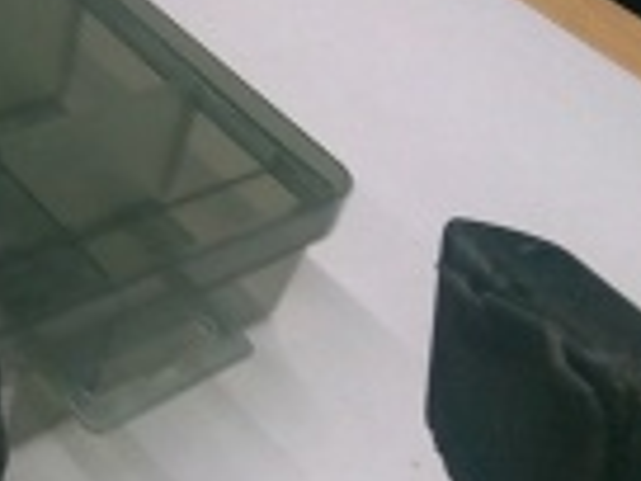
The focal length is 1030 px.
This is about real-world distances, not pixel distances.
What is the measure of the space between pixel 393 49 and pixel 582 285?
0.983 feet

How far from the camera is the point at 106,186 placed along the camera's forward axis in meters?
0.222

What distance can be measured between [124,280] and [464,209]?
158 mm

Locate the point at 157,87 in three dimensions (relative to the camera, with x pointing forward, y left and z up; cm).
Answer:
(26.5, 4.3, 4.0)

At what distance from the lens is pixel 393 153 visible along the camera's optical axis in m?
0.335

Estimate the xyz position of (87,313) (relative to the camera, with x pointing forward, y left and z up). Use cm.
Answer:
(18.4, 4.3, -1.3)

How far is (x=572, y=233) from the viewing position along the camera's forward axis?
0.336 meters

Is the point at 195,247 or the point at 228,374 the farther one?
the point at 228,374

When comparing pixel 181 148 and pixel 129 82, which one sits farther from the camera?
pixel 129 82

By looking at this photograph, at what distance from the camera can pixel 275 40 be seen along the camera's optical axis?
363 millimetres

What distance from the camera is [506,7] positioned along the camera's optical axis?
17.23 inches

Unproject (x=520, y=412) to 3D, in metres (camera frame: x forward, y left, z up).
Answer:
(0.088, -0.016, -0.014)

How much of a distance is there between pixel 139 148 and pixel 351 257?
7.7cm

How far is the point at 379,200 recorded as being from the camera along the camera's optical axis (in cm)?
31.5

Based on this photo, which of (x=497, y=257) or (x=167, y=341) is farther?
(x=167, y=341)

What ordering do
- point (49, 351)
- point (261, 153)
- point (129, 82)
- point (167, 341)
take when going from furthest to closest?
1. point (129, 82)
2. point (261, 153)
3. point (167, 341)
4. point (49, 351)

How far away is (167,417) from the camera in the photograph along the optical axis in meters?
0.230

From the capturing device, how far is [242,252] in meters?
0.216

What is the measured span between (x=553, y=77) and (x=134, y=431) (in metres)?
0.247

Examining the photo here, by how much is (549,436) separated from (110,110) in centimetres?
17.3

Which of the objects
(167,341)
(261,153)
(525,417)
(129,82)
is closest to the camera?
(525,417)

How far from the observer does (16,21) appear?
26.0cm

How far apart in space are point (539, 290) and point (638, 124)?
32.7 cm
